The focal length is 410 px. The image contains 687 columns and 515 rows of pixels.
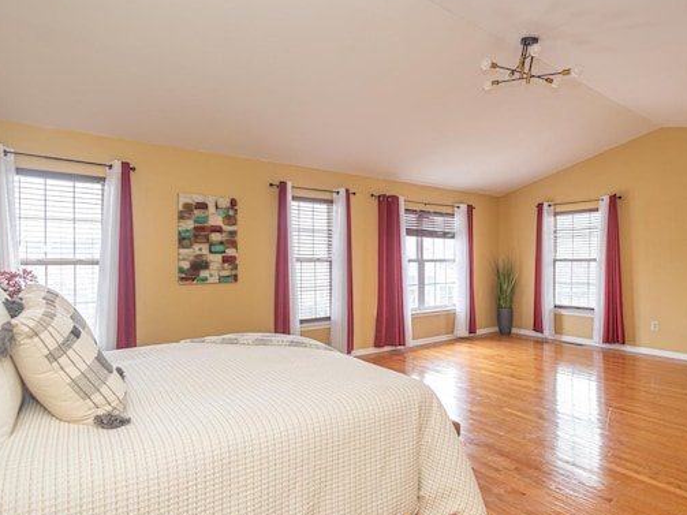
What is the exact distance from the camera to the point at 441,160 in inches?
201

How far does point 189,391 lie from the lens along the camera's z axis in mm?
1551

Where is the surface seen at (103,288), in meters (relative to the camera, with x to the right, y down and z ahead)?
(-2.04, 0.27, 3.57)

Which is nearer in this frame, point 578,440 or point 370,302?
point 578,440

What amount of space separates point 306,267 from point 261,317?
81 centimetres

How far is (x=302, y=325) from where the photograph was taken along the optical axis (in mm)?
4801

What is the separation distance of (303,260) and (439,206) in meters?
2.44

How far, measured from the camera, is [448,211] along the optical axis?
248 inches

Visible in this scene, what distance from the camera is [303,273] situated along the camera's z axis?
16.0ft

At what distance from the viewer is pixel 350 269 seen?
4921mm

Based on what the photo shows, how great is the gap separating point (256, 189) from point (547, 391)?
11.5 ft

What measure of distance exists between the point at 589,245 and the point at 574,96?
2588mm

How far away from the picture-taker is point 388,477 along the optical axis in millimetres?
1482

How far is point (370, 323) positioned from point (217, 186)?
2.54 m

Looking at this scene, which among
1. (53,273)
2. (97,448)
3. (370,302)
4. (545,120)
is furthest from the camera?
(370,302)

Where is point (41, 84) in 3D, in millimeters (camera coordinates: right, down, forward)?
(-2085, -1200, 2916)

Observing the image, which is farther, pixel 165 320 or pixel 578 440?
pixel 165 320

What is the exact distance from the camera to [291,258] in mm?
4530

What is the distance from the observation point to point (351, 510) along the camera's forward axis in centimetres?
139

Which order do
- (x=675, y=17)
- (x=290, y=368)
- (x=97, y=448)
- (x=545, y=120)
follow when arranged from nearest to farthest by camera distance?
(x=97, y=448)
(x=290, y=368)
(x=675, y=17)
(x=545, y=120)

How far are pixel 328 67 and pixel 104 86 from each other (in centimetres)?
163

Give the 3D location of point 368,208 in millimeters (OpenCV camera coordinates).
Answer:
(326, -639, 5356)
